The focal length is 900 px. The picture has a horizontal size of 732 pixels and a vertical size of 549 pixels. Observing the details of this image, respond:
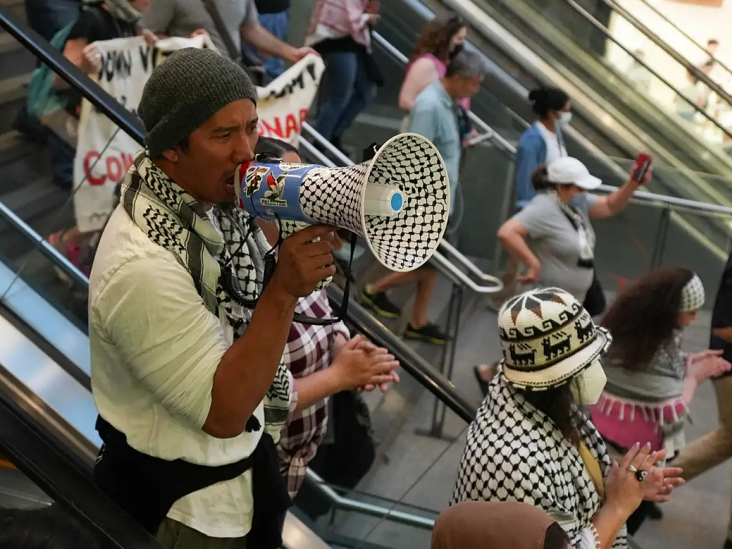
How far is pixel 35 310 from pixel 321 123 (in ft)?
8.65

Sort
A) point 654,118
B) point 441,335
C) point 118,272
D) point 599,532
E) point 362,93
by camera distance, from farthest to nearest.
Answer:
point 654,118 > point 362,93 > point 441,335 > point 599,532 > point 118,272

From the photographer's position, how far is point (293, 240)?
3.91ft

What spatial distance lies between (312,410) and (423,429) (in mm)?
695

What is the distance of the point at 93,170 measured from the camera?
264 cm

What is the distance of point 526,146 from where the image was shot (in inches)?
186

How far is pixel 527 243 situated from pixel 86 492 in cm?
295

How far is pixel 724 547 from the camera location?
3941mm

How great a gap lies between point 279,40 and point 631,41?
10.9 feet

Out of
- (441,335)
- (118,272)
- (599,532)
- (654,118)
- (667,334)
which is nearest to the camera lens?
(118,272)

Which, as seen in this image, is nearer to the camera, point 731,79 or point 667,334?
point 667,334

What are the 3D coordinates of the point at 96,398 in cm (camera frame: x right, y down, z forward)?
(-42, 19, 140)

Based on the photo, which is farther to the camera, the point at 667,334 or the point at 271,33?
the point at 271,33

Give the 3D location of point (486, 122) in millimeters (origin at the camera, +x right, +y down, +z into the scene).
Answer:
(769, -970, 5748)

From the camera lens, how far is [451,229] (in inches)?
192

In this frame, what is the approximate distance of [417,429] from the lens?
2.74m

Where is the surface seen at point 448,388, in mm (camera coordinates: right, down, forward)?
(216, 299, 2365)

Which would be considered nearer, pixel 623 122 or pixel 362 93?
pixel 362 93

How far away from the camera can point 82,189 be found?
2607 millimetres

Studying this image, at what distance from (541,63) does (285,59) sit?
9.89 ft

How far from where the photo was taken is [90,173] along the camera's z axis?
2650mm

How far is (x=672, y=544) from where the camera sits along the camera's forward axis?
393cm

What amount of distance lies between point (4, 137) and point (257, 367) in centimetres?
224
